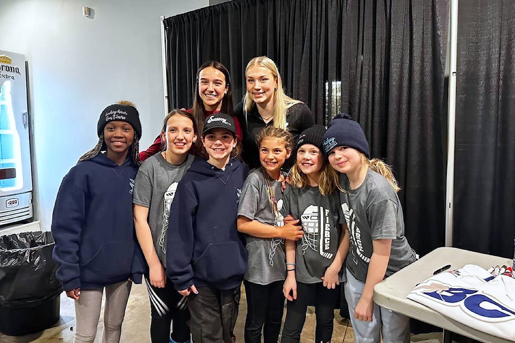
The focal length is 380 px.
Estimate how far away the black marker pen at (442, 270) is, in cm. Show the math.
Edge pixels: (433, 273), (451, 265)
Actual size across the view: about 7.3 cm
Apparent size = sqrt((451 - 433)^2 + (273 - 265)^2) = 20 px
Distance from the camera = focal length * actual size / apparent size = 380 * 7.3 / 20 = 138.7 cm
